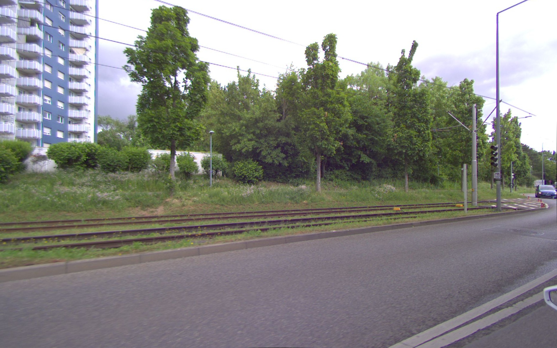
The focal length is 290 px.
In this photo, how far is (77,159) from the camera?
1745cm

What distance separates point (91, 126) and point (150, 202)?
205 feet

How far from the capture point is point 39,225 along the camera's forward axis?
889 cm

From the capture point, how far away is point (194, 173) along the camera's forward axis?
21.6m

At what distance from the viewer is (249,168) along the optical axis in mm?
21969

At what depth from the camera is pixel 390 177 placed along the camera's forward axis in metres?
32.9

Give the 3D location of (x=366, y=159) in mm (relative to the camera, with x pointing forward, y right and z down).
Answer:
(26628, 8040, -1495)

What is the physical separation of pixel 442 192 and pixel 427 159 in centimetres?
689

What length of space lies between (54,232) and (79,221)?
2.26 meters

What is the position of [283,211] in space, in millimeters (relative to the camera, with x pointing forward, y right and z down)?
(13719, 137, 1620)

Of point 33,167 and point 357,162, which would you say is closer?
point 33,167

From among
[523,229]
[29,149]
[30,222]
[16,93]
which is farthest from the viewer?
[16,93]

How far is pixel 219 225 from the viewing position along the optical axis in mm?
9757

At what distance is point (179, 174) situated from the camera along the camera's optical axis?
2094 cm

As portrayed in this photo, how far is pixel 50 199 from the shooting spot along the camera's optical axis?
11.7 meters

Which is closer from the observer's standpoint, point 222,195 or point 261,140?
point 222,195

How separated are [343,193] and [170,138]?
40.3ft

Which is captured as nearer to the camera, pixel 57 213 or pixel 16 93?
pixel 57 213

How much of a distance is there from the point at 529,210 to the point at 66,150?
2528cm

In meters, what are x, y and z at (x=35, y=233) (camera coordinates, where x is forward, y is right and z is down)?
(7.80, -6.70, 1.50)

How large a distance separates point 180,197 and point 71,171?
7.86 meters

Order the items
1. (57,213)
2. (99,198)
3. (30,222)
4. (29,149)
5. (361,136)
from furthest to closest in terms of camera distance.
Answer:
(361,136), (29,149), (99,198), (57,213), (30,222)

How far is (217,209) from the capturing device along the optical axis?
14.2 metres
